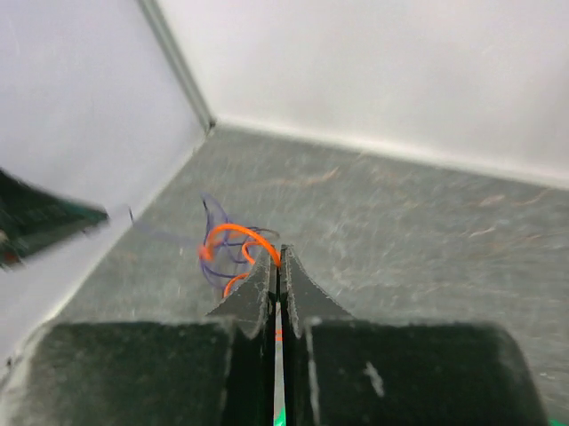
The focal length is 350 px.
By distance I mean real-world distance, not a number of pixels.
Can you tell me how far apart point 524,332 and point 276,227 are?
1.264ft

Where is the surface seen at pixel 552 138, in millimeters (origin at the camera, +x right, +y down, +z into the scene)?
(400, -112, 510)

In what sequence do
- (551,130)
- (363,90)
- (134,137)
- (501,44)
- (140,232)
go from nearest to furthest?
(501,44) < (551,130) < (363,90) < (140,232) < (134,137)

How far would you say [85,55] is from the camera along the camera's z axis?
2.041 feet

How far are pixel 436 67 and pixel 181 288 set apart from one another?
1.754 feet

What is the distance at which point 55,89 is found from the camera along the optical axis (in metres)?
0.596

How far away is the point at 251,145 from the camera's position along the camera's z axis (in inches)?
30.64

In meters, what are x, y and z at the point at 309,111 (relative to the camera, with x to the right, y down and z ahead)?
(0.055, -0.209, 0.710)

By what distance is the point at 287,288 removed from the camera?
9.9 centimetres

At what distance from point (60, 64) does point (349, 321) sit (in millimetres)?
732

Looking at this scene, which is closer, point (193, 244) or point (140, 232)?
point (193, 244)

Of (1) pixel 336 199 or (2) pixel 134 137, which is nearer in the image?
(1) pixel 336 199

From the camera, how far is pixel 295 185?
0.667 meters

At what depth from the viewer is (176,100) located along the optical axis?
819 millimetres

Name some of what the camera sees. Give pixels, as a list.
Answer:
- orange wire (236, 228)

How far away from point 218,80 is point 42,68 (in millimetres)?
333

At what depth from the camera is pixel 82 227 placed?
1.090 ft

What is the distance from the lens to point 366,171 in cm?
64.5
